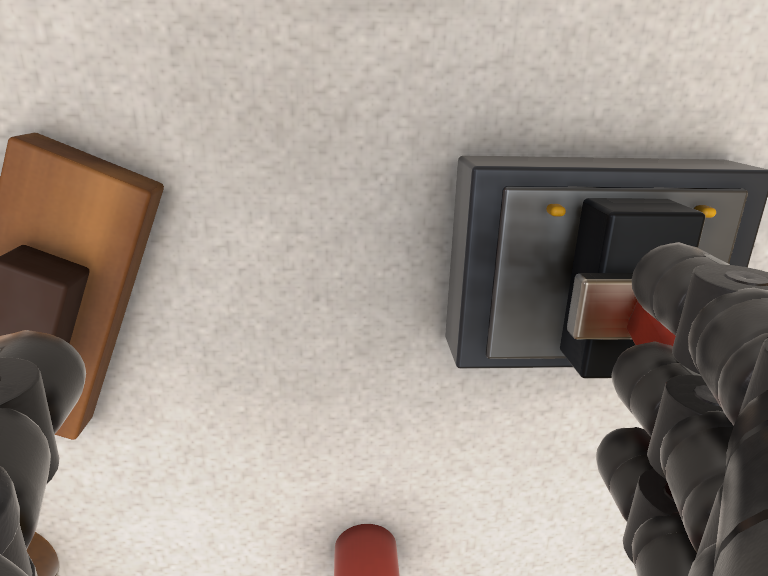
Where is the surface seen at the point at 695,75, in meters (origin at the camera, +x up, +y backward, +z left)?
(0.091, -0.232, -0.133)

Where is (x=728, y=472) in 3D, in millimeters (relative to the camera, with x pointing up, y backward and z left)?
(-25, -74, -47)

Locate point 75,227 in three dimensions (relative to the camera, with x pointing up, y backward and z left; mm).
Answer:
(25, -221, 125)

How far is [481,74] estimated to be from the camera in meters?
0.227

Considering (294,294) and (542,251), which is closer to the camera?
(542,251)

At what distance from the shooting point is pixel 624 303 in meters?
0.195

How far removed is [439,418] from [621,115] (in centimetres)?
17.0

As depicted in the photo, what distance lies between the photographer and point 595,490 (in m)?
0.313

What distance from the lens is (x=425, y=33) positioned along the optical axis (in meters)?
0.220

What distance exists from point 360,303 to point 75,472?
177 millimetres

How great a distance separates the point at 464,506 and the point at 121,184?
243 mm

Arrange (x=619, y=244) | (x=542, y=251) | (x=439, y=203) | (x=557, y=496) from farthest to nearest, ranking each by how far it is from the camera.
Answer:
(x=557, y=496) > (x=439, y=203) > (x=542, y=251) > (x=619, y=244)

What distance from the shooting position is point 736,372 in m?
0.097

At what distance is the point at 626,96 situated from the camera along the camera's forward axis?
0.766ft

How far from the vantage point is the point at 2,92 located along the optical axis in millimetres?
218

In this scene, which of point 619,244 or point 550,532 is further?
point 550,532

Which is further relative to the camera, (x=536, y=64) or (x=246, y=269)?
(x=246, y=269)

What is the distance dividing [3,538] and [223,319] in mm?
175

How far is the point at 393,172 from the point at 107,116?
12.0 centimetres

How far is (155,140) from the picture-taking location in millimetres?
228

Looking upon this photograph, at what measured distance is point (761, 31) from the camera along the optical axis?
22.7cm

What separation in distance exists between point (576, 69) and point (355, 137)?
97 mm

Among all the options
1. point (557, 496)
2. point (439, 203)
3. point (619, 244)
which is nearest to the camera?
point (619, 244)
